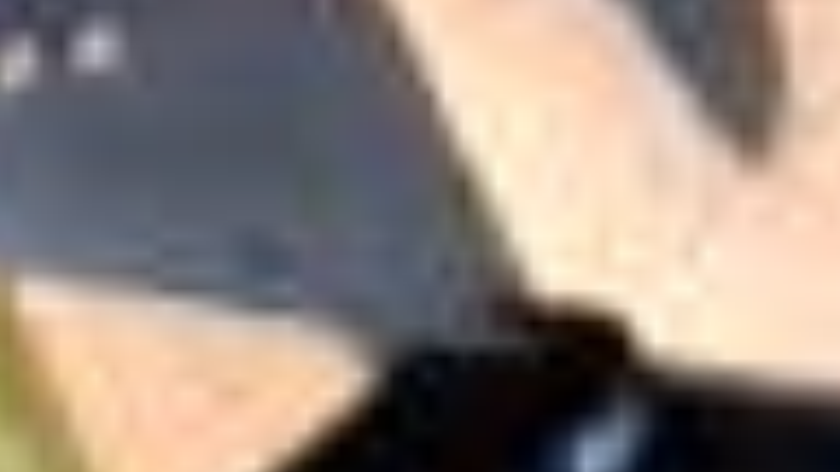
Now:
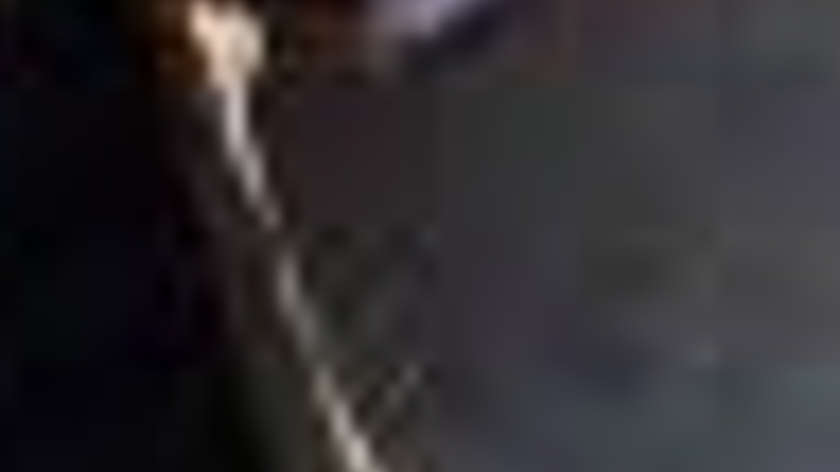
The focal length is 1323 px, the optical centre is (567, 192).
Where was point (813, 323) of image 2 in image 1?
out of view
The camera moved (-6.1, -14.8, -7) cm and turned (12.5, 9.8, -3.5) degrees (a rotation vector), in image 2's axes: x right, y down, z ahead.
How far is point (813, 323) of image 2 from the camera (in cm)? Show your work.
Match in image 1: out of view, so can't triangulate
Estimated depth ≈ 25.2 cm
